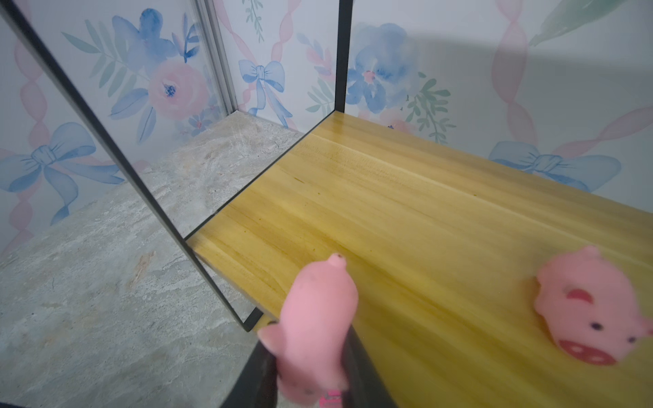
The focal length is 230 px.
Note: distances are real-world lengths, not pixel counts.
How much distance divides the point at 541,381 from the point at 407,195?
0.363ft

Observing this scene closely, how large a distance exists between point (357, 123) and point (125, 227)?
401 mm

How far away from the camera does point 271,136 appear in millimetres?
544

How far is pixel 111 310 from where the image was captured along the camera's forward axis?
0.297m

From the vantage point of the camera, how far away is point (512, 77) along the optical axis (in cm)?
31.6

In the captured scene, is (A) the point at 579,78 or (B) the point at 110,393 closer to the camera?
(B) the point at 110,393

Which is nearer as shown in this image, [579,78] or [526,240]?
[526,240]

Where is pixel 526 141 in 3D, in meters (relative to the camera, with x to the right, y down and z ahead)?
(0.333, -0.088, 0.350)

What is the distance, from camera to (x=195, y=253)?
0.147 meters

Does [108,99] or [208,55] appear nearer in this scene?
[108,99]

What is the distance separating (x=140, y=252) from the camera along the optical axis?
0.352m

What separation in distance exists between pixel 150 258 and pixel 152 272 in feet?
0.085

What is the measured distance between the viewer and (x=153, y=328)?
0.928ft

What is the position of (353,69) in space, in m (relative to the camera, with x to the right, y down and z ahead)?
(0.084, -0.233, 0.428)

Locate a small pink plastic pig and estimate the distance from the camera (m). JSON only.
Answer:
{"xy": [317, 311], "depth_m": 0.081}

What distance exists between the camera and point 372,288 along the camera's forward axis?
0.128 m

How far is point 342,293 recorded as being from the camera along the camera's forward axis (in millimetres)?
86

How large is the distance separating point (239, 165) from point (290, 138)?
13.5cm
